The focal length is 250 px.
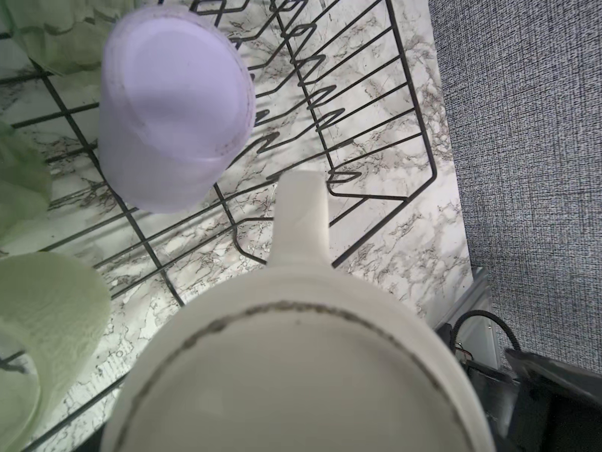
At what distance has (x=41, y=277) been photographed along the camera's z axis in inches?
4.79

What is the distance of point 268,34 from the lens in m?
0.303

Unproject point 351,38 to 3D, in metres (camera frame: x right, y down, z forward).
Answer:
(0.074, -0.259, 0.383)

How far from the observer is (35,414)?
90 millimetres

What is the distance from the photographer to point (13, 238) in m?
0.178

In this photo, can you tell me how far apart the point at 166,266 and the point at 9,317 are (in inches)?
4.86

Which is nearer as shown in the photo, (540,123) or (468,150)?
(540,123)

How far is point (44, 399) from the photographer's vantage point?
0.091 metres

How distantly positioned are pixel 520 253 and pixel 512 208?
0.331 feet

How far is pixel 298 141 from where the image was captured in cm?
32.5

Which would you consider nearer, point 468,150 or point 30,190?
point 30,190

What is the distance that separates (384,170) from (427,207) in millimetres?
139

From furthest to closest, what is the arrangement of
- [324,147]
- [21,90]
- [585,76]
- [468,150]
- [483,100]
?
[468,150], [483,100], [585,76], [324,147], [21,90]

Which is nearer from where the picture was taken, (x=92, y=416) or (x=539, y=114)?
(x=92, y=416)

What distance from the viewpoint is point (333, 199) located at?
35.9 centimetres

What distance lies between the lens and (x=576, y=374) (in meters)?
0.154

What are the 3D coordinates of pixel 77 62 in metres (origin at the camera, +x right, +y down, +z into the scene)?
(-0.161, -0.110, 0.179)

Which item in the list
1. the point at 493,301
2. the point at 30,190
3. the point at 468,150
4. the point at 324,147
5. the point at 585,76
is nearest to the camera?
the point at 30,190

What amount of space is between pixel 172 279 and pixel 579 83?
2.221 ft

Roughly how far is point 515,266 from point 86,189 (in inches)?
30.95

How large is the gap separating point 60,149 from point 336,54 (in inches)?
13.43

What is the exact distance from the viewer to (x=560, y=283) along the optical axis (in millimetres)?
544

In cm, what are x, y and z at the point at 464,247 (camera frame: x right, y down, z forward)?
(36.7, 4.6, 58.1)
